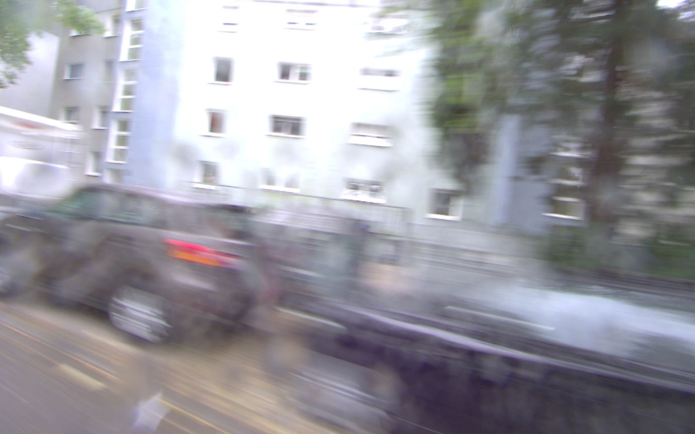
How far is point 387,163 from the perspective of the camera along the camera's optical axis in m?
21.7

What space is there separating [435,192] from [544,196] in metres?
4.94

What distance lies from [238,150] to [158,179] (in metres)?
4.56

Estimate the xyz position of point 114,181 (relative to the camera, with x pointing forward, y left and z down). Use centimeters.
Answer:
(2480, 1329, -194)

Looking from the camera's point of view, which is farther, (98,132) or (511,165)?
(98,132)

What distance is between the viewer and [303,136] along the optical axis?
22499 mm

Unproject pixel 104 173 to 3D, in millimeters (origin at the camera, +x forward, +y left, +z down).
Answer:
(24396, 13608, -2332)

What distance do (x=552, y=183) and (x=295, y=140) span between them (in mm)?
12400

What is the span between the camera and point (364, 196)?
72.5 feet

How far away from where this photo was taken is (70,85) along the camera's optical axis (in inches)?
1117

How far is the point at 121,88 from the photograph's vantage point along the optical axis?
24.7m

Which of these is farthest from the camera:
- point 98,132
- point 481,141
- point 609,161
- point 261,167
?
point 98,132

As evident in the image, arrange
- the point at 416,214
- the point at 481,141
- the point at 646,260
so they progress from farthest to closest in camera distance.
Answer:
the point at 416,214 > the point at 481,141 > the point at 646,260

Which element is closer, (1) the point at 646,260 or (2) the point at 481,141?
(1) the point at 646,260

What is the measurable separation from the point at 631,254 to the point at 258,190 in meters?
17.4

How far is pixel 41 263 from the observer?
16.5 ft

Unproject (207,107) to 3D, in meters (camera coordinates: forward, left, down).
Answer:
(23.53, 7.55, -5.67)

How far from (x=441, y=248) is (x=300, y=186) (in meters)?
17.2

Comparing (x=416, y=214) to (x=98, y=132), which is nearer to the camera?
(x=416, y=214)

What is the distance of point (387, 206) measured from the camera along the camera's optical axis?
850 inches

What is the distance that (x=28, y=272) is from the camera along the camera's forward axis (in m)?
5.14

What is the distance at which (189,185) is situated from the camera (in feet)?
77.0

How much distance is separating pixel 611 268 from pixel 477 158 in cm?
434
